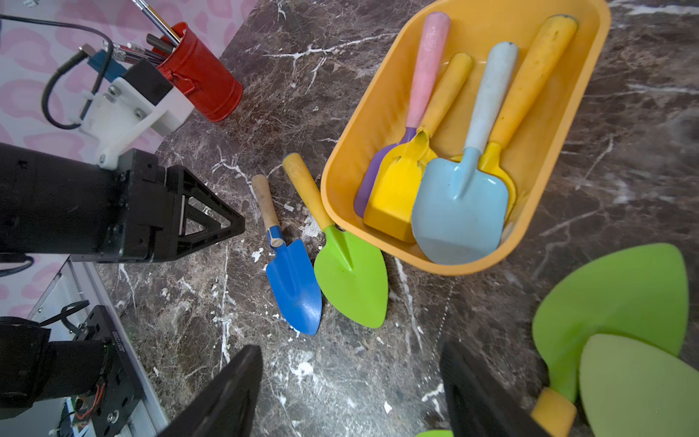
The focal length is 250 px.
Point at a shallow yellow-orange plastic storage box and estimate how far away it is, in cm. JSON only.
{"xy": [486, 23], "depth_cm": 24.1}
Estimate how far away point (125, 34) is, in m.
0.480
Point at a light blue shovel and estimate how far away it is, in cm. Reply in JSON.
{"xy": [459, 208], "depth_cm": 20.8}
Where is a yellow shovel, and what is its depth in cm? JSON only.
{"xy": [394, 193], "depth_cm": 24.1}
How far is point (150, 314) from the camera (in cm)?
36.3
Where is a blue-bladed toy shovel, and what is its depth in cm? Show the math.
Location: (289, 269)
Edge pixels: (255, 175), (312, 334)
Size in the image = √((312 − 255)² + (334 − 175)²) = 169 px
Actual size ≈ 20.6 cm
Distance = focal length × actual size / size in the image = 250 × 20.6 / 169 = 30.5 cm
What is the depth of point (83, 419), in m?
0.321
